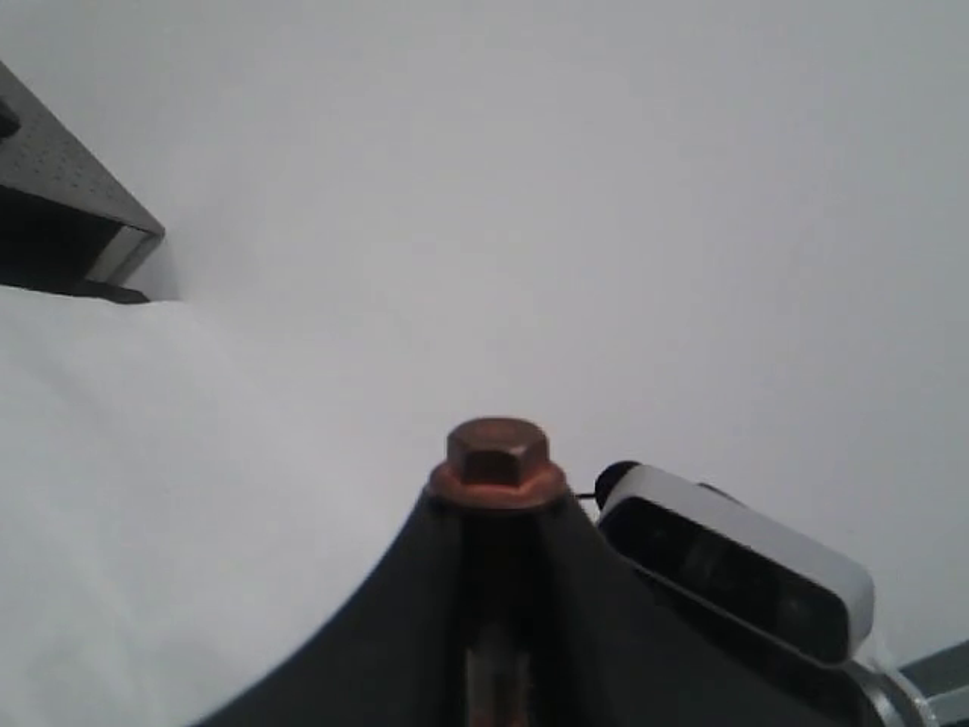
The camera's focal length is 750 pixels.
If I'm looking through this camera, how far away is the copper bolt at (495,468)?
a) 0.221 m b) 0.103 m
b
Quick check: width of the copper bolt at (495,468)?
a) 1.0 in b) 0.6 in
b
